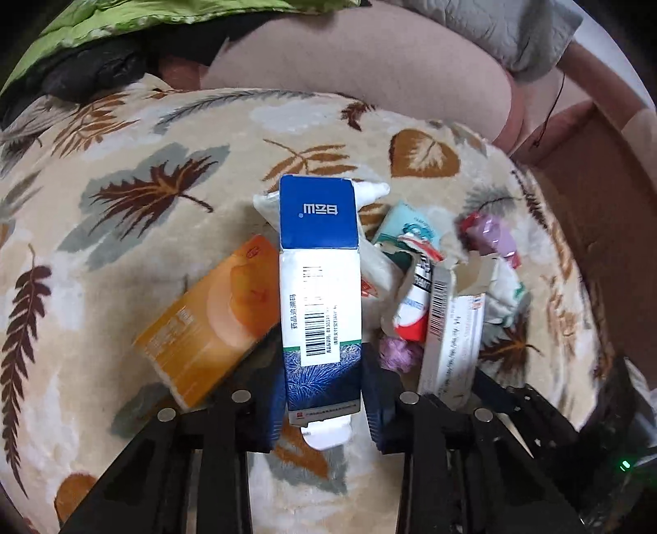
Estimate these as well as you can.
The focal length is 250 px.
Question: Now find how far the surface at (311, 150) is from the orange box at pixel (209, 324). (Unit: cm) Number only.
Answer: 19.9

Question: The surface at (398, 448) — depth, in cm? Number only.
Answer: 6.5

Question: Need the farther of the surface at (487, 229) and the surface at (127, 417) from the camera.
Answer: surface at (487, 229)

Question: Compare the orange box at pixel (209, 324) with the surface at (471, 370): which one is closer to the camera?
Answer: orange box at pixel (209, 324)

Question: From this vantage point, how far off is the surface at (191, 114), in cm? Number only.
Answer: 22.3

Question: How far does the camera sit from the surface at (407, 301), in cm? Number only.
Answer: 13.2

